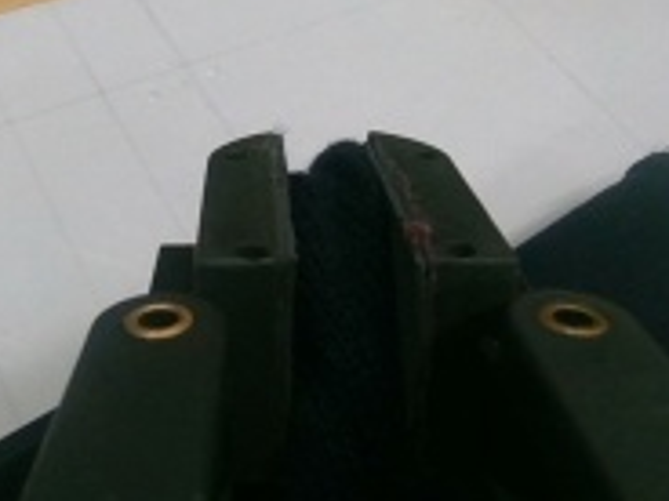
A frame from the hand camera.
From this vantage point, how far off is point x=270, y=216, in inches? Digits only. 3.8
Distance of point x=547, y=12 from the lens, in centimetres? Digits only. 30.4
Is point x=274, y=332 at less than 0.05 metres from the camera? No
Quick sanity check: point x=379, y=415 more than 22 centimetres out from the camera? No
